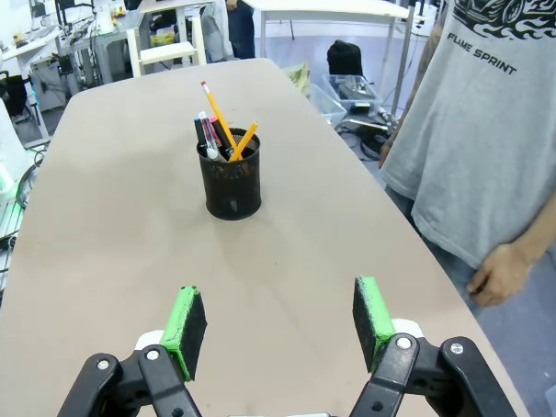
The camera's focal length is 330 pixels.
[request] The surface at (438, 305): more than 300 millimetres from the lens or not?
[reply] Yes
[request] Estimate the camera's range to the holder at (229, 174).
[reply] The holder at (229, 174) sits about 398 millimetres away.
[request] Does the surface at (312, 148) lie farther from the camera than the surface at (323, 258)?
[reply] Yes
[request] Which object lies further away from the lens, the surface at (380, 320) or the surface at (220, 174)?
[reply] Looks like the surface at (220, 174).
